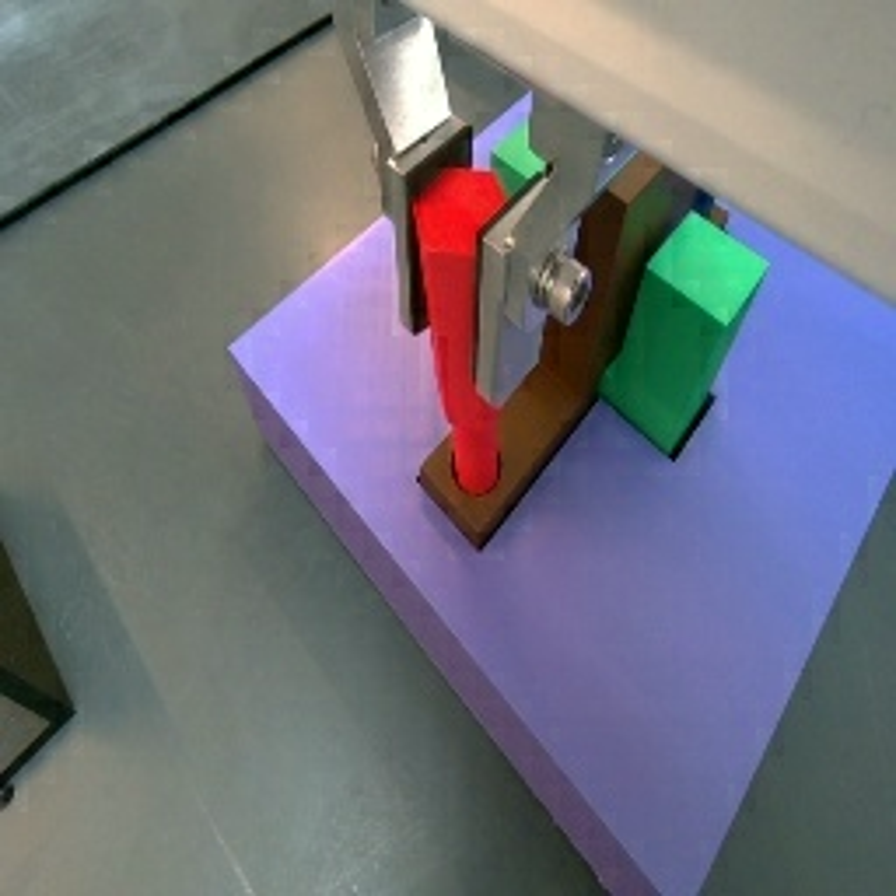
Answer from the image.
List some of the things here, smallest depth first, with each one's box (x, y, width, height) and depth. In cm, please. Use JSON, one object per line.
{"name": "brown wooden stand", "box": [420, 154, 276, 396], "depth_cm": 16.6}
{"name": "green block", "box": [598, 214, 168, 241], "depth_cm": 17.8}
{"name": "green block", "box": [490, 122, 56, 74], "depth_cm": 20.8}

